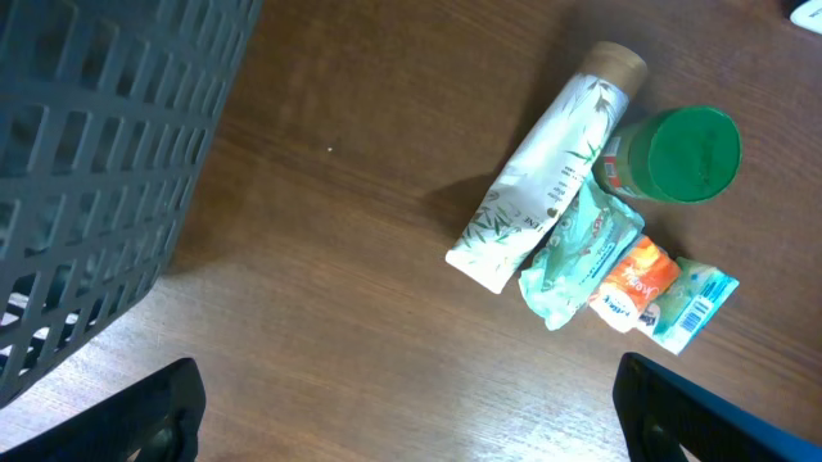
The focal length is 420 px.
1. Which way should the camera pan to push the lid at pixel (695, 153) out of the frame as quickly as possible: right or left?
left
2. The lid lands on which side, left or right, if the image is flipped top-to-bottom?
right
